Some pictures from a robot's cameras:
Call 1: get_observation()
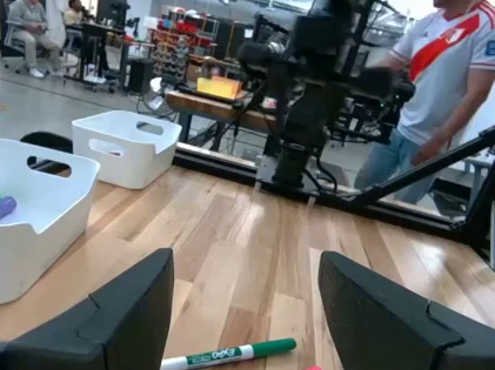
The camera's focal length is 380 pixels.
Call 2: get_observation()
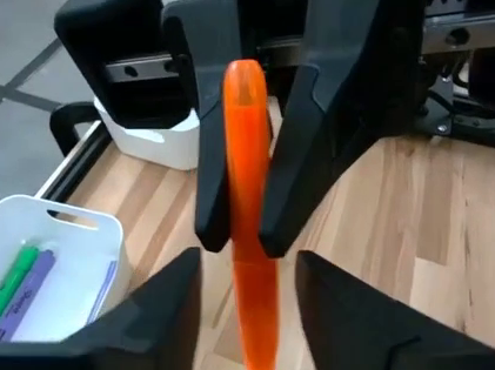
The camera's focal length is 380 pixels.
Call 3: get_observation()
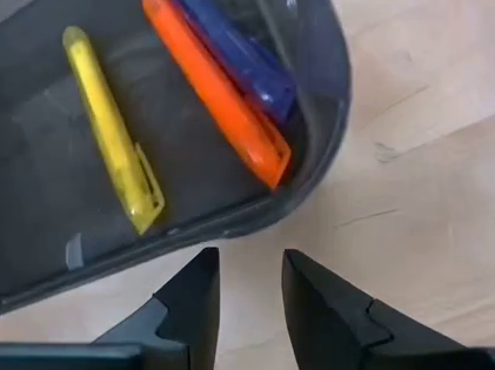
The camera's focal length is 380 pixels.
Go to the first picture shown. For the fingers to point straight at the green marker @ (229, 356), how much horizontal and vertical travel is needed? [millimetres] left 3 and down 172
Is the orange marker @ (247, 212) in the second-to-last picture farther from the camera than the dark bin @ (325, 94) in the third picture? No.
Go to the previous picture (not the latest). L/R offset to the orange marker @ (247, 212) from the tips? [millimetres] left 4
